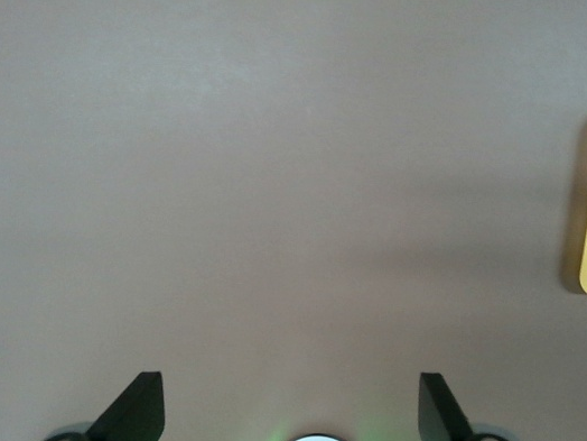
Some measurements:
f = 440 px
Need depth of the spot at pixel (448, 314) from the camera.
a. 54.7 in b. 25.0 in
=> b.
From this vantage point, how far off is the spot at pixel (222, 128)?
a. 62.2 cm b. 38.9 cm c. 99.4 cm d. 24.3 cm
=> a.
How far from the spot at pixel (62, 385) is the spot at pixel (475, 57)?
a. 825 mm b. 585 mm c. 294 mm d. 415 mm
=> a.
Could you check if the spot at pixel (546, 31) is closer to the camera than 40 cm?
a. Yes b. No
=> b.
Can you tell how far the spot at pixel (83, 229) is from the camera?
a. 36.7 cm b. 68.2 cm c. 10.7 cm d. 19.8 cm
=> b.
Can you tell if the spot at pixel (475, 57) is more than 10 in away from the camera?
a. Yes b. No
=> a.
